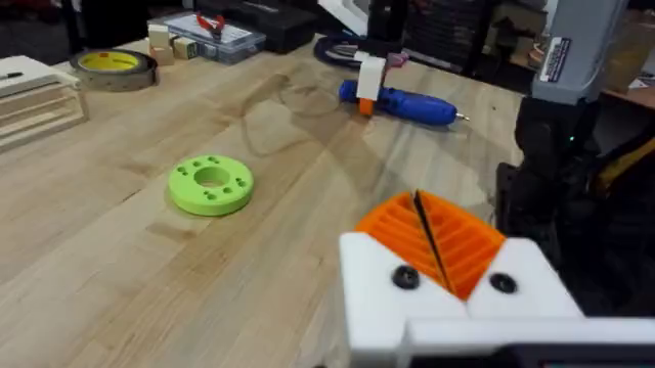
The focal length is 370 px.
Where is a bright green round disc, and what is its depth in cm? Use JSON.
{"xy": [210, 180], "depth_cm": 42.3}
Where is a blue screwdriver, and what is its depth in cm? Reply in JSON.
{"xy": [424, 108], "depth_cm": 62.5}
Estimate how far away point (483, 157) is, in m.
0.59
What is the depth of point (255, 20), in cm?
79.0
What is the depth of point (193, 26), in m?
0.74
